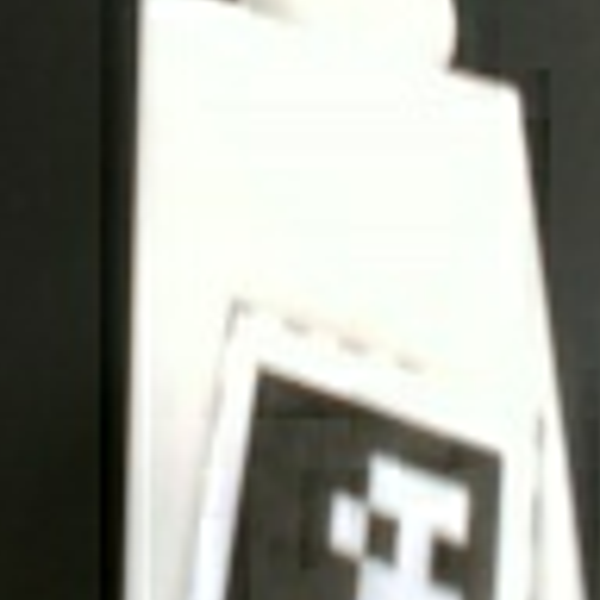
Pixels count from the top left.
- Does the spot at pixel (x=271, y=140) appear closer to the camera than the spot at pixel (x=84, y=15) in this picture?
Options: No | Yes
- Yes
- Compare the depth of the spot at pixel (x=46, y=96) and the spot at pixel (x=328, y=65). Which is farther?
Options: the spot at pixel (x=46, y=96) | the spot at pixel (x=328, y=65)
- the spot at pixel (x=46, y=96)
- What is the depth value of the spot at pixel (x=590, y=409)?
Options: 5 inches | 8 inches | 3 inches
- 5 inches
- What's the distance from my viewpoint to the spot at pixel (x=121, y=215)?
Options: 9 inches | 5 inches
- 5 inches
